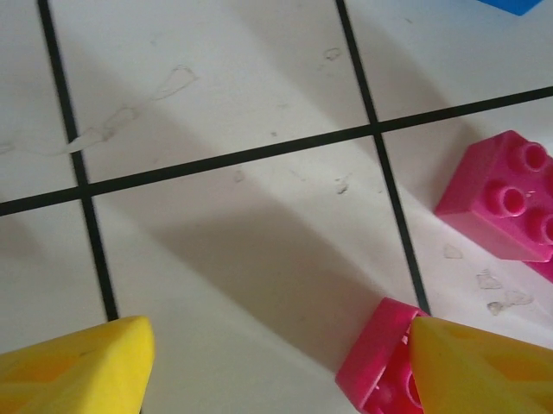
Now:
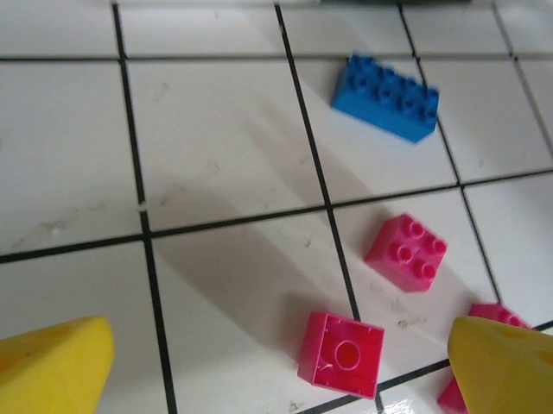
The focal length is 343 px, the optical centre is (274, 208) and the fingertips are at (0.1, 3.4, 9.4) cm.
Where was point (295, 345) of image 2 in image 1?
[336, 347]
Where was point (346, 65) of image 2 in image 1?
out of view
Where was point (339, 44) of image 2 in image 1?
out of view
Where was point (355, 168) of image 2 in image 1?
[420, 59]
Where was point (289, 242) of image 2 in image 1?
[311, 190]
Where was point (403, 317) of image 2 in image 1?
[495, 297]
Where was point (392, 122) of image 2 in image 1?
out of view
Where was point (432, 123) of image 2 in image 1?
out of view
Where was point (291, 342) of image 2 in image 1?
[328, 344]
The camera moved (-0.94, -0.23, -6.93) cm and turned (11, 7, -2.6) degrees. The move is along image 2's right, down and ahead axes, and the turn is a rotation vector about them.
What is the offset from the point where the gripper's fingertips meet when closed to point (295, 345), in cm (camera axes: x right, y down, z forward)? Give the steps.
In image 1: (336, 347)
Lens distortion: small
Without the rotation = (336, 347) rotated by (-11, -7, 2.6) degrees = (289, 431)
Parallax in y = 431 − 345 = 86 px
Pixels from centre = 431 − 208 = 223 px
Depth = (focal length × move down − pixels from centre × move ahead) / parallax = (343 × (-0.23) − 223 × (-6.93)) / 86 = (-78.89 − (-1545.39)) / 86 = 1466.5 / 86 = 17.1 cm
Right of the camera = (x − centre x) × depth / focal length = (295 − 274) × 17.1 / 343 = 1.0 cm
Down from the camera = (y − centre y) × depth / focal length = (345 − 208) × 17.1 / 343 = 6.8 cm
From the fingertips = (right, down, depth) − fingertips = (1.0, 6.8, 17.1) − (0.1, 3.4, 9.4) = (0.9, 3.4, 7.7) cm
Would closing now pinch that exact spot? no
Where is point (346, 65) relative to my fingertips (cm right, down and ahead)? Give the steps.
In image 1: out of view, so can't triangulate
Depth ≈ 21.0 cm
Right of the camera = (x − centre x) × depth / focal length = (346 − 274) × 21.0 / 343 = 4.4 cm
Down from the camera = (y − centre y) × depth / focal length = (65 − 208) × 21.0 / 343 = -8.8 cm
From the fingertips = (right, down, depth) − fingertips = (4.4, -8.8, 21.0) − (0.1, 3.4, 9.4) = (4.3, -12.2, 11.6) cm
Would closing now pinch that exact spot? no
